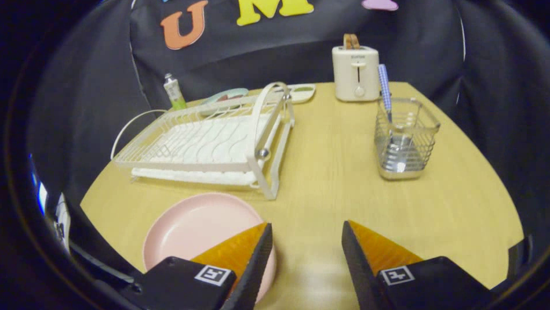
What's the camera depth reading for the surface at <348, 151>? I need it in cm. 30.9 cm
I'm checking: the tube at <174, 93> further than 120 cm from the camera? Yes or no? no
Give me the depth of the cream toaster at <356, 74>. I need it in cm. 38.8 cm
The surface at <236, 219> closer than the surface at <413, 36>? Yes or no? yes
distance camera the spoon at <385, 91>
I need it in cm. 21.4 cm
Depth-wise, which is further back, the small white dish at <301, 93> or the wooden table at <328, 171>? the small white dish
If I drew a straight line from the wooden table at <328, 171> to the small white dish at <301, 93>, how long would it be? I need it in cm. 38.2 cm
Please tell me the depth of the surface at <375, 197> as seen from the camera. I need it in cm. 21.9 cm
